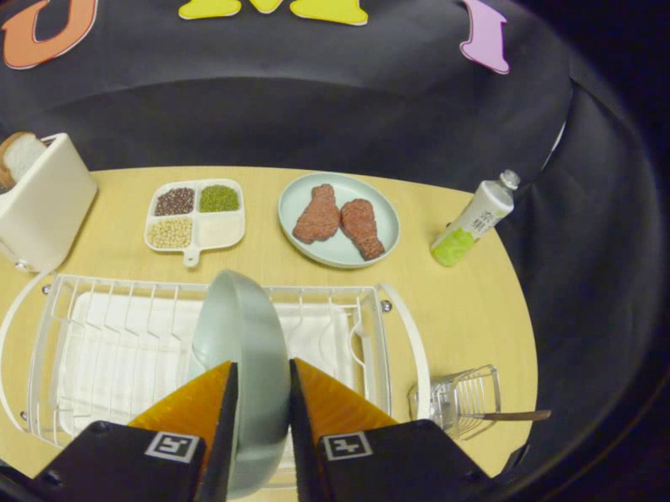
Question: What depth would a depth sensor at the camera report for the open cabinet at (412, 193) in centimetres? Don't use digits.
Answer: No open cabinet visible.

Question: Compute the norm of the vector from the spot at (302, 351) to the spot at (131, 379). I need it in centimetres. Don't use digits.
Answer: Twenty-two centimetres.

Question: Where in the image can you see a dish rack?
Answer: (121, 343)

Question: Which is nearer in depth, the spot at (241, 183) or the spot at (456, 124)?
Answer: The spot at (241, 183).

